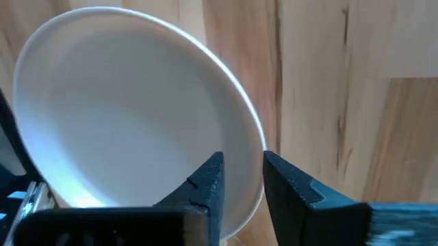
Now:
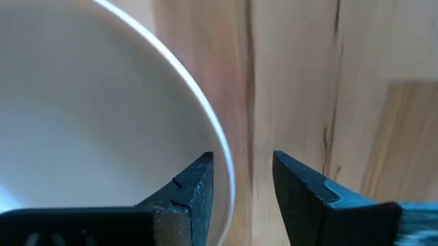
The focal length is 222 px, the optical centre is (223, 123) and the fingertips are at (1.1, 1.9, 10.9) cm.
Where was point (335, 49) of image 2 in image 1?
[344, 53]
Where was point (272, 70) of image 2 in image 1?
[295, 71]
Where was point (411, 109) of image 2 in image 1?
[409, 100]
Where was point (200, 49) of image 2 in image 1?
[240, 54]
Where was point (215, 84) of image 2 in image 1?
[251, 82]
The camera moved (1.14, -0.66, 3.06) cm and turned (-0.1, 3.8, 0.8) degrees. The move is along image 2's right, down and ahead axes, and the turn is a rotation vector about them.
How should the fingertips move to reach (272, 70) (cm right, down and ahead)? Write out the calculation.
Match in image 1: (295, 71)
Lens distortion: small
With the camera's turn undone = (295, 71) rotated by (0.1, -3.8, -0.8) degrees = (278, 71)
Disparity in x = 278 - 272 = 6 px, too small to triangulate
Depth by eye ≈ 10.0 cm
Right of the camera = (x - centre x) · depth / focal length = (272 - 223) · 10.0 / 222 = 2.2 cm
Down from the camera = (y - centre y) · depth / focal length = (70 - 123) · 10.0 / 222 = -2.4 cm
From the fingertips = (right, down, depth) - fingertips = (2.2, -2.4, 10.0) - (1.1, 1.9, 10.9) = (1.1, -4.3, -0.9) cm
Would the fingertips close on that exact spot? no
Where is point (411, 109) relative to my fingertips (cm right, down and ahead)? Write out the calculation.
Match in image 1: (409, 100)
Lens distortion: small
With the camera's turn undone = (409, 100) rotated by (0.1, -3.8, -0.8) degrees = (385, 98)
Disparity in x = 385 - 411 = -26 px
Pixels from centre = 385 - 223 = 162 px
Depth = (focal length · move right - pixels from centre · move ahead) / disparity = (222 · 1.14 - 162 · 3.06) / (-26) = (253.08 - 495.72) / (-26) = -242.64 / (-26) = 9.3 cm
Right of the camera = (x - centre x) · depth / focal length = (411 - 223) · 9.3 / 222 = 7.9 cm
Down from the camera = (y - centre y) · depth / focal length = (109 - 123) · 9.3 / 222 = -0.6 cm
From the fingertips = (right, down, depth) - fingertips = (7.9, -0.6, 9.3) - (1.1, 1.9, 10.9) = (6.8, -2.5, -1.6) cm
Would the fingertips close on that exact spot? no
